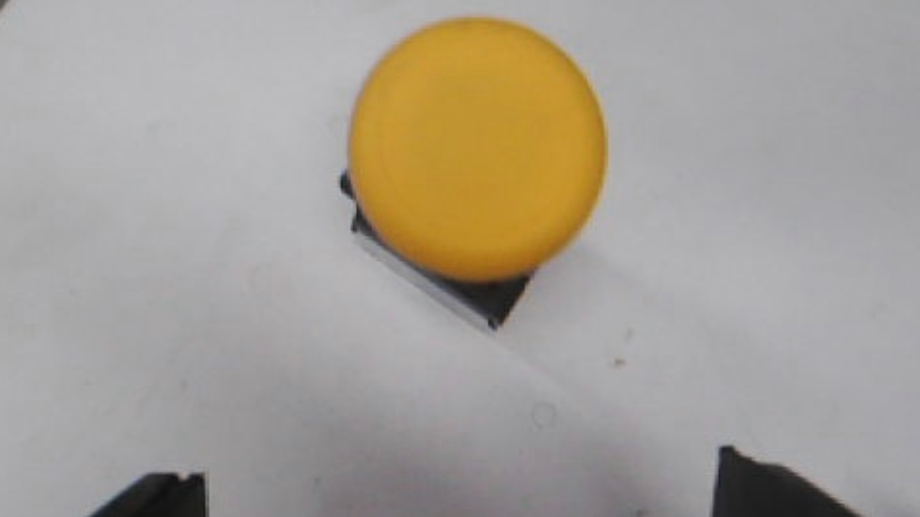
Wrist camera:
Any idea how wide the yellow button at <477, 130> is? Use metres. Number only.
0.038
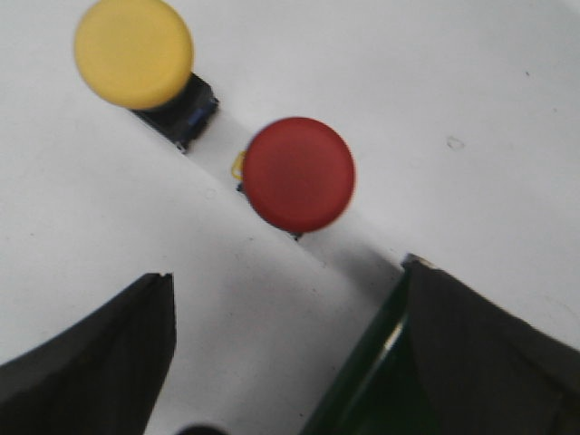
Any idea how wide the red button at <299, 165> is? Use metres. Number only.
0.038
